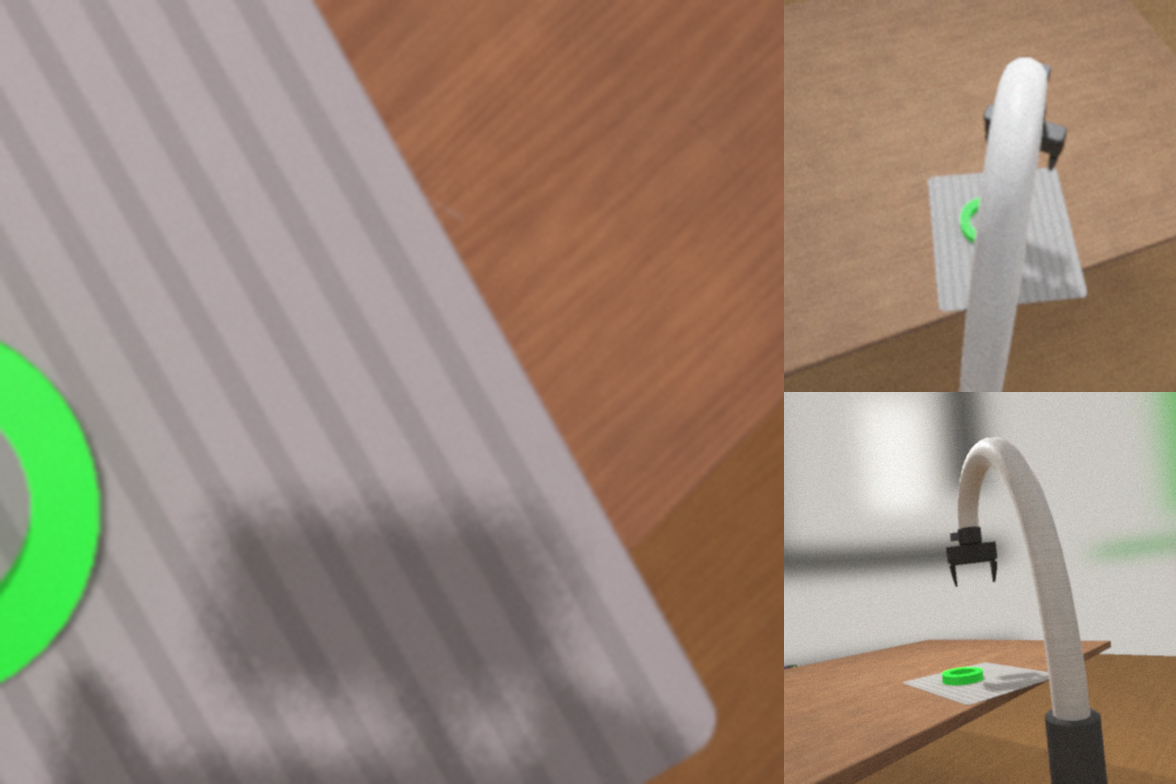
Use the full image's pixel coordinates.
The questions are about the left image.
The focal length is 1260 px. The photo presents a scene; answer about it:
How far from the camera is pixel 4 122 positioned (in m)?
0.38

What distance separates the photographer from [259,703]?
1.366 ft

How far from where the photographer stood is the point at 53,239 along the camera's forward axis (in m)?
0.39

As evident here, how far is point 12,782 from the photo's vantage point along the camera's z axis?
0.40m
